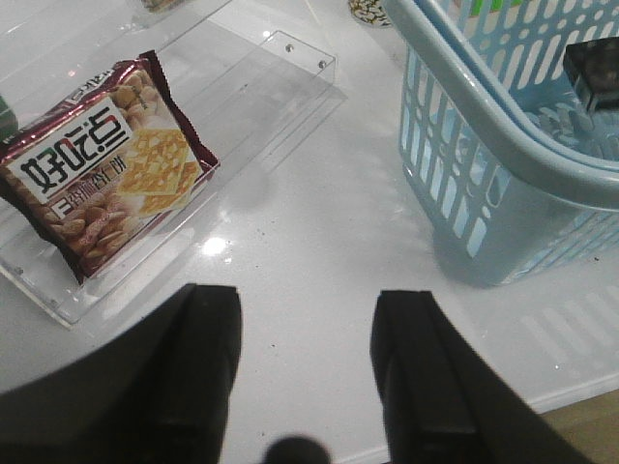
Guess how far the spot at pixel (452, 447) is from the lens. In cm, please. 7.1
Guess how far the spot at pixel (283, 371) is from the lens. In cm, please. 34.5
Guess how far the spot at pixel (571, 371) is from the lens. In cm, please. 34.4
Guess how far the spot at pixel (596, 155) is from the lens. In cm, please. 44.6
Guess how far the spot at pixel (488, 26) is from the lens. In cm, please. 39.9
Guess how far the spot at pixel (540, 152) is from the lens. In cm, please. 21.8
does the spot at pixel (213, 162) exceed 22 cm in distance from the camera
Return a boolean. True
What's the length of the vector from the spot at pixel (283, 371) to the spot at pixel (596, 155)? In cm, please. 34.7
